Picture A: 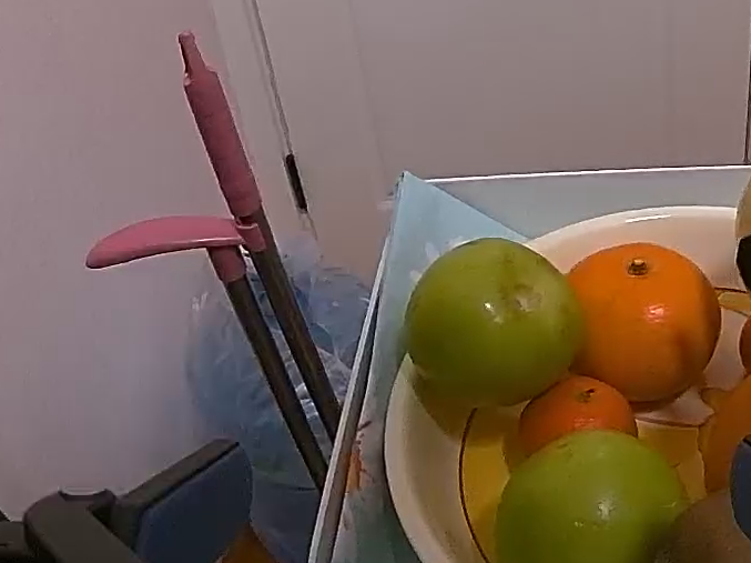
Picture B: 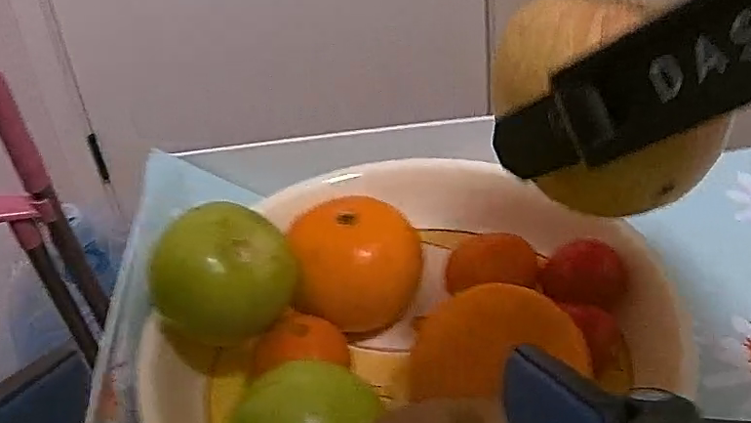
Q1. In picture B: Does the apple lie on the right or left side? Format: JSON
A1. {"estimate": "left"}

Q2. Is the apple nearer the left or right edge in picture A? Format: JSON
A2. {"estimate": "right"}

